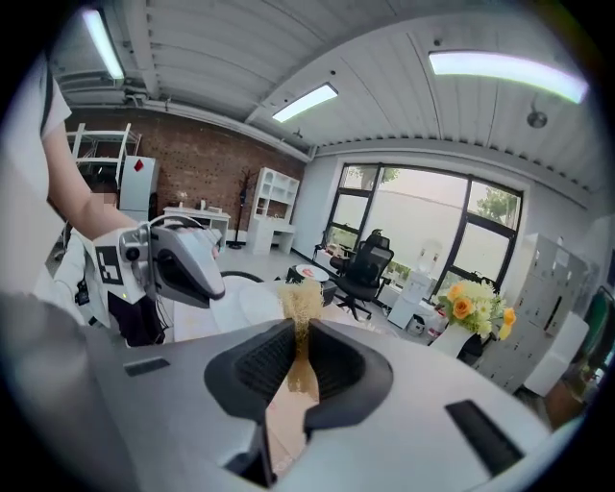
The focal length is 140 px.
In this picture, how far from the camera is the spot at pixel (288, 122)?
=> 7.8 feet
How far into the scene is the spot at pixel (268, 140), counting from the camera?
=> 9.1 feet
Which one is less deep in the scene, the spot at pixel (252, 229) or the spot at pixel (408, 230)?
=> The spot at pixel (408, 230)
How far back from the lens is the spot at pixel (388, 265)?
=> 8.1 feet
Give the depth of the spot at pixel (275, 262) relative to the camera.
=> 10.1 feet
